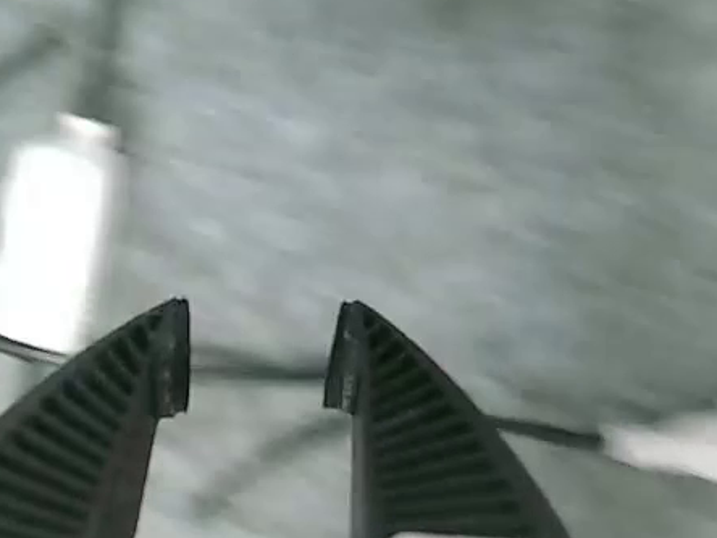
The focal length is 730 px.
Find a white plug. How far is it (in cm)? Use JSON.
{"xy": [63, 180], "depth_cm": 17.8}
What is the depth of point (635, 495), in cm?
21.1
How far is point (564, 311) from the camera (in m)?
0.201
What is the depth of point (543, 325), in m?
0.202
